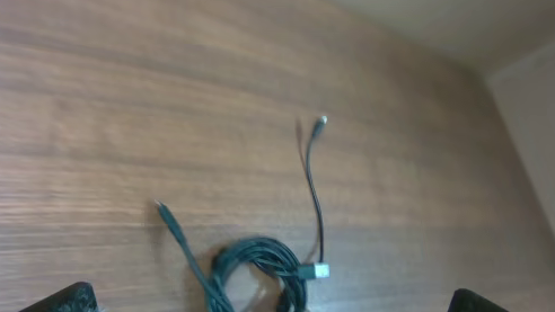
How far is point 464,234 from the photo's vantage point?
1.848 feet

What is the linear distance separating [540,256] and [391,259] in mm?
465

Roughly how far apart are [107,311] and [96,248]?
0.146ft

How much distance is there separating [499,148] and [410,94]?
31.2 cm

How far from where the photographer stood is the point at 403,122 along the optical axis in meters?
0.598

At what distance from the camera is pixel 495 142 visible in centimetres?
80.8

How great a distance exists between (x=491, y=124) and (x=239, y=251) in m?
0.763

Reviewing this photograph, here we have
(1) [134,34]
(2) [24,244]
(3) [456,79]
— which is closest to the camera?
(2) [24,244]

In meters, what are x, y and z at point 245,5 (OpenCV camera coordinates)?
(-0.042, -0.195, 0.482)

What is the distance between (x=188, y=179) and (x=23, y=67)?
0.153 m

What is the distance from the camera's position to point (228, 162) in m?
0.357

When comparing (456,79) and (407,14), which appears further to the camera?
(456,79)

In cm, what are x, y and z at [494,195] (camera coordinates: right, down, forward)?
(41.2, 7.5, 68.8)

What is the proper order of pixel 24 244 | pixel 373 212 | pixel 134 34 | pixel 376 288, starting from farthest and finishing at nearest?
pixel 373 212, pixel 376 288, pixel 134 34, pixel 24 244

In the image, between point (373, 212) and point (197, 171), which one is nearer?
point (197, 171)

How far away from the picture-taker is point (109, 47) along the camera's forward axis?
1.101 ft

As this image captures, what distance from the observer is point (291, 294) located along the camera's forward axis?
0.316 m

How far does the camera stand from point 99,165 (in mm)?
284

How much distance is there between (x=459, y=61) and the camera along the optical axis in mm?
846

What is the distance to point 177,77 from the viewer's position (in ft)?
1.201

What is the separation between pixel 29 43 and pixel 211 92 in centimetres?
15.9

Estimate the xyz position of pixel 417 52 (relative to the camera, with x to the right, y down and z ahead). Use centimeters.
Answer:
(28.7, -21.1, 75.7)

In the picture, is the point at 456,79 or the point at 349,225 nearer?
the point at 349,225
